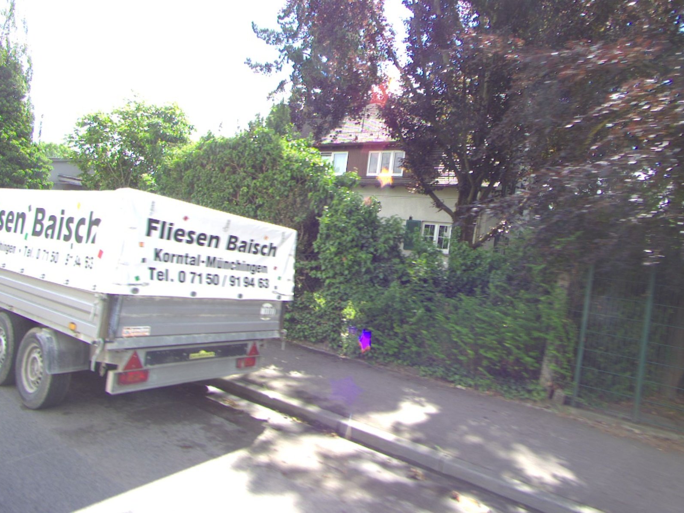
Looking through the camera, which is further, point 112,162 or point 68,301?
point 112,162

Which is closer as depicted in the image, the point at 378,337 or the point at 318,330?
the point at 378,337

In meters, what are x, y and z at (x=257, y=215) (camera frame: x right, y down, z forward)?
(-1.51, -0.71, 7.68)

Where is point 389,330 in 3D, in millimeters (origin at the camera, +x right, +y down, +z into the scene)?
(701, 1049, 6159)

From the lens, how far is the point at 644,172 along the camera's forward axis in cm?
365

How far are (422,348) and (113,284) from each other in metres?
4.35

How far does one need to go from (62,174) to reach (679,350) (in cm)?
3864

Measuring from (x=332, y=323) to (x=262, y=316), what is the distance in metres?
2.53

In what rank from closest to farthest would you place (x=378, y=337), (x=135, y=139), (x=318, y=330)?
1. (x=378, y=337)
2. (x=318, y=330)
3. (x=135, y=139)

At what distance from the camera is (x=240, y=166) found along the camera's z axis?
25.9 ft

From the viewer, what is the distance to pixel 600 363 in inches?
202

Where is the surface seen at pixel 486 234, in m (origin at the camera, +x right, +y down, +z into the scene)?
(5.12, -0.77, 14.76)

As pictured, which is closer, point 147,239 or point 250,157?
point 147,239

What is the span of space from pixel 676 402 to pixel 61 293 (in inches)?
262

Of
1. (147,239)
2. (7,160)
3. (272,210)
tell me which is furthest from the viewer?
(7,160)

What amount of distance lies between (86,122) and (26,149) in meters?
7.47

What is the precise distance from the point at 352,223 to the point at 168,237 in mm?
3607

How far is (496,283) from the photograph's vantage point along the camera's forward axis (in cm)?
612

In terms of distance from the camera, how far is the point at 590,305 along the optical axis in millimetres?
4726

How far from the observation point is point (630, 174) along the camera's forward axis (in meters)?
3.70

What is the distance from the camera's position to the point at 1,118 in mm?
16890

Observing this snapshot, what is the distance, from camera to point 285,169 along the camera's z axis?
23.5 feet

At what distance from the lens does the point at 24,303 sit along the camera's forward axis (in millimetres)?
3614
